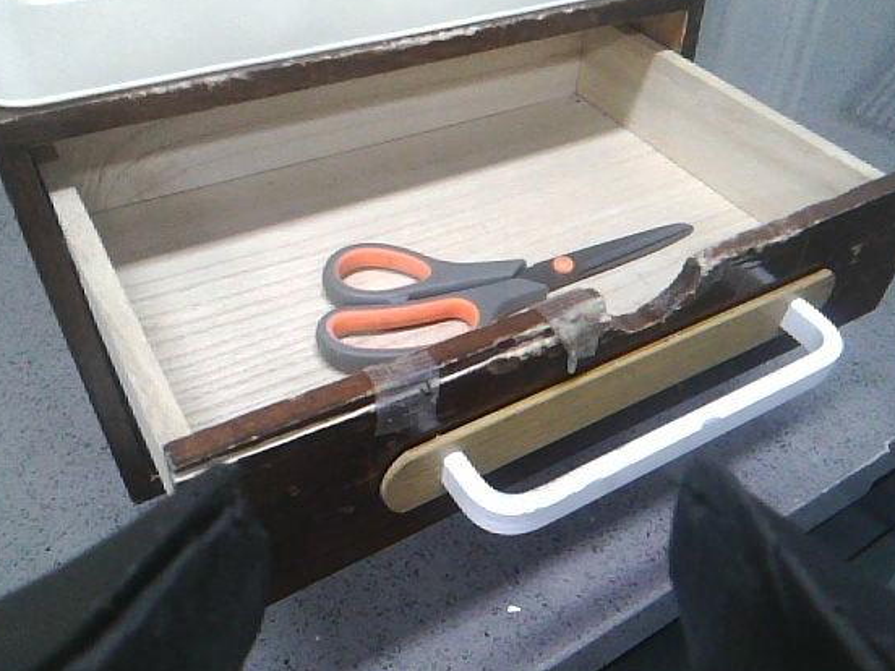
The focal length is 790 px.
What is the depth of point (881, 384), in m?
0.477
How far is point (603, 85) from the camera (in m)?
0.470
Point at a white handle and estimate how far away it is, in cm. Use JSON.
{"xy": [501, 514], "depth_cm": 23.2}
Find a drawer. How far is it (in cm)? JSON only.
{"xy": [185, 222], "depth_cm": 38.5}
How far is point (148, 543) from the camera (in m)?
0.085
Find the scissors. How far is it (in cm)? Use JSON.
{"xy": [474, 292], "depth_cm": 34.4}
